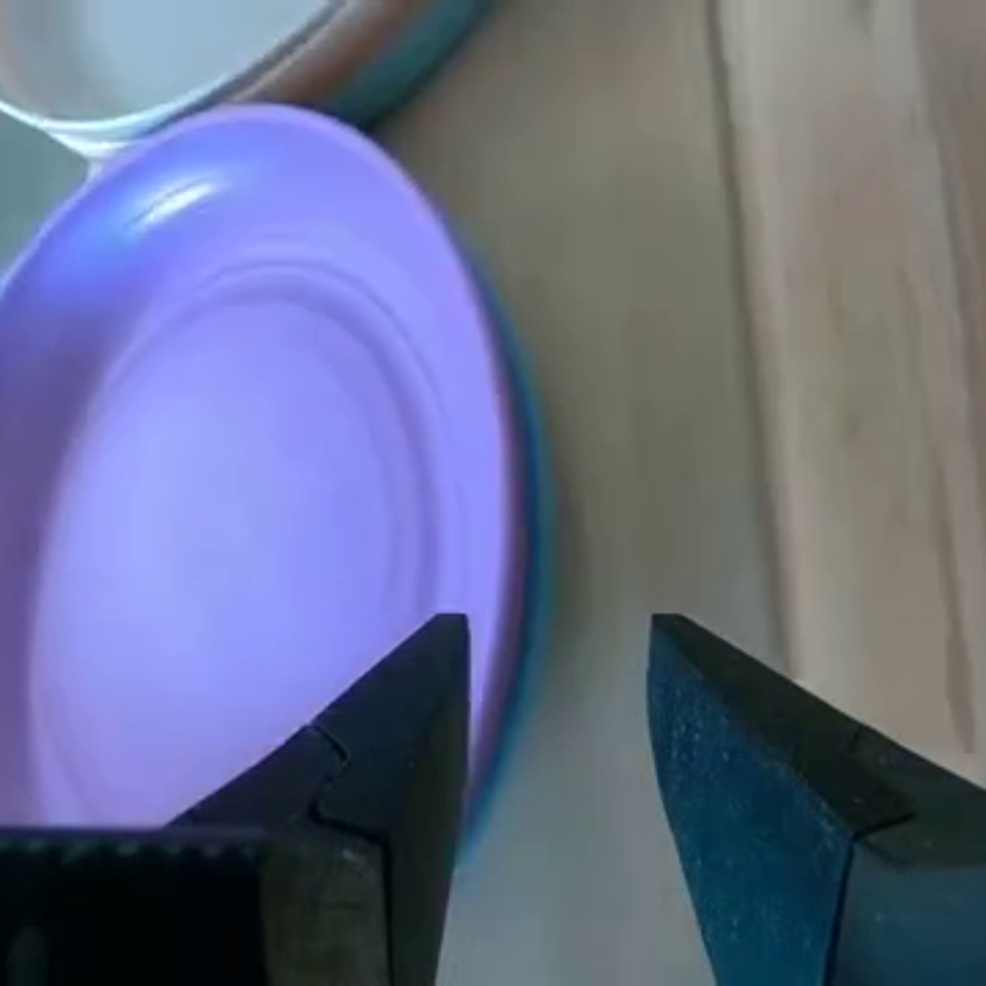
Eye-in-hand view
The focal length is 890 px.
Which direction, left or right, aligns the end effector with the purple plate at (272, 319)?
left

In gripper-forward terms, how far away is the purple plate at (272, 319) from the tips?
around 94 millimetres

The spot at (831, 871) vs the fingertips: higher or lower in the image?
lower

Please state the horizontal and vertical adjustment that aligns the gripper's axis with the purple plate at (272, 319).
56 millimetres left / 27 millimetres up

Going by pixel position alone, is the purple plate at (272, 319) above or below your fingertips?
above

